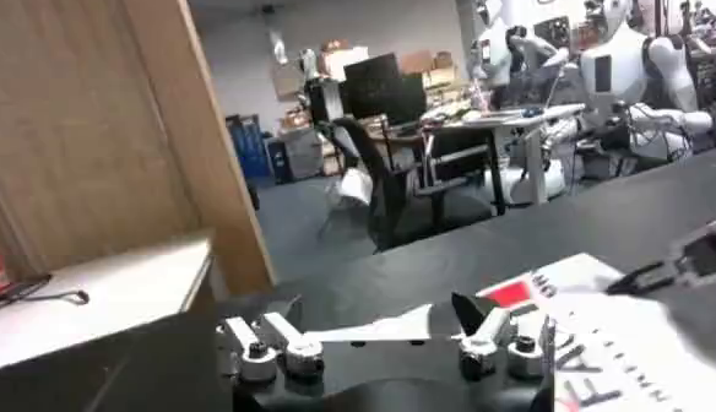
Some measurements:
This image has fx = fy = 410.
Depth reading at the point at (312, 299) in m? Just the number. 0.578
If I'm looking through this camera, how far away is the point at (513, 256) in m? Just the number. 0.544
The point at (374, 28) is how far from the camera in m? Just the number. 5.908
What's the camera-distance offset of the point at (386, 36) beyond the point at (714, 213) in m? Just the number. 5.445
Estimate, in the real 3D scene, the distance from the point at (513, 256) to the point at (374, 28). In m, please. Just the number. 5.988
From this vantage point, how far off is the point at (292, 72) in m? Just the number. 6.017
